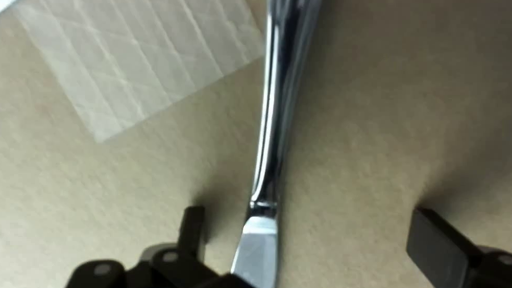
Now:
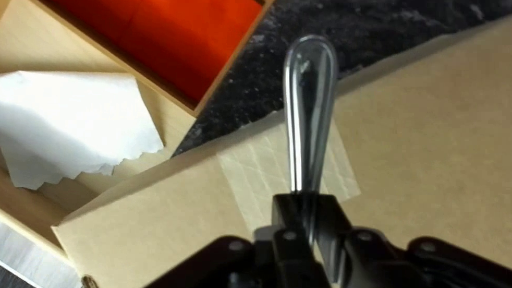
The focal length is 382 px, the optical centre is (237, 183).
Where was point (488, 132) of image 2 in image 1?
out of view
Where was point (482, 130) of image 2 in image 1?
out of view
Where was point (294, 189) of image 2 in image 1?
moved
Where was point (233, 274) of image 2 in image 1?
on the gripper
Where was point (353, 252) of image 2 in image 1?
on the gripper
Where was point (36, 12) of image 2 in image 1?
out of view
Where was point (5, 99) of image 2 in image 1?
out of view
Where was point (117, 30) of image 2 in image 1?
out of view
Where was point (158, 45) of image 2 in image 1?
out of view
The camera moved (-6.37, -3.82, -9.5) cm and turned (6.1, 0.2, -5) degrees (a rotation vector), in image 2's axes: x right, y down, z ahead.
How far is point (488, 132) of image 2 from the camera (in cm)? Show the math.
Match in image 1: out of view, so can't triangulate
Depth ~ 23.1 cm
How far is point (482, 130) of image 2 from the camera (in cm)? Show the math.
Match in image 1: out of view, so can't triangulate
Depth ~ 23.0 cm
